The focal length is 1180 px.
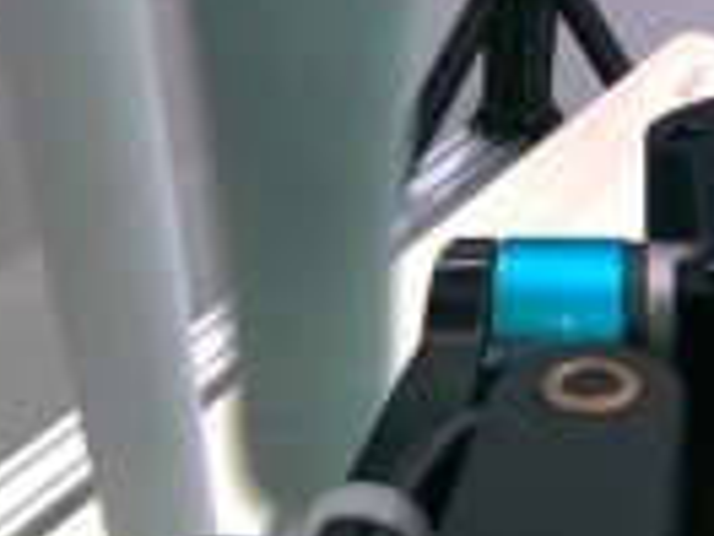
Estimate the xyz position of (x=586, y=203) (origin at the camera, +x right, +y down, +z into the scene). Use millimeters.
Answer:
(138, -38, 697)

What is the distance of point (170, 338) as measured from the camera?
19.4 centimetres

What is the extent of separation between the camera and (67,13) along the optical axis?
0.15 metres

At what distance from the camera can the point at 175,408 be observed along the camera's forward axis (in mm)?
202

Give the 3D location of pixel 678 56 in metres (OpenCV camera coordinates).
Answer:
(0.235, -0.155, 0.834)

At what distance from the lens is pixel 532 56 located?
1.71 m

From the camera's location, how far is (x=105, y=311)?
18.7 cm

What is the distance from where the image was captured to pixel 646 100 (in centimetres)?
78.7

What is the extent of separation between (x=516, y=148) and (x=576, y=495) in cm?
175.7

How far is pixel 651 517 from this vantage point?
0.200 feet

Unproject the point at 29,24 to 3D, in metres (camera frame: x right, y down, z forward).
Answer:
(-0.039, -0.031, 0.155)

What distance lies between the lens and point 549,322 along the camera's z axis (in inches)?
3.44

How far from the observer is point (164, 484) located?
0.690 feet

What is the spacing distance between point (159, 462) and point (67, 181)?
5.6cm

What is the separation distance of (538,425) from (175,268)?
0.413 feet
